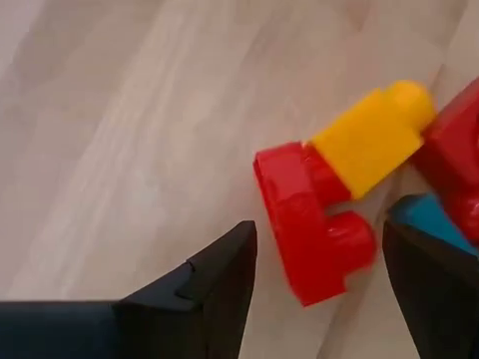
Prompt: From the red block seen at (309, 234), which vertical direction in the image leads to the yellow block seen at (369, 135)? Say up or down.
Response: Up

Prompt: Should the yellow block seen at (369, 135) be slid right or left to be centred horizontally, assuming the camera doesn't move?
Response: Left

